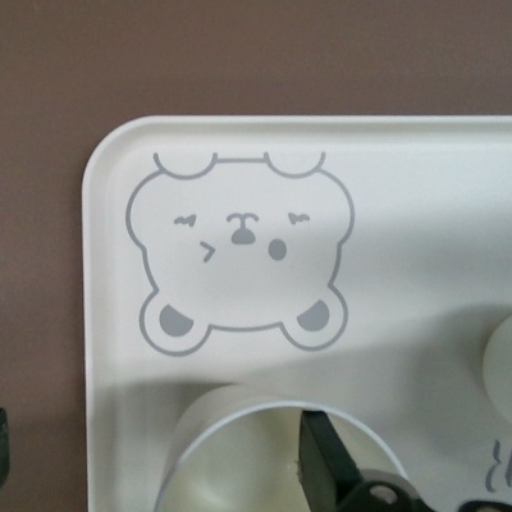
The tray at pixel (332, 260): how far in front of the fingers, along the direction the hand points (meters)?
0.065 metres forward.
The cup at pixel (229, 494): how far in front of the fingers, along the direction the hand points (meters)?
0.046 metres forward.
Relative to the TCP, is the cup at pixel (229, 494) off to the right? Answer yes or no.
yes
how much left or right till im lined up with the tray
Measure in meters.
It's 0.077 metres to the right.
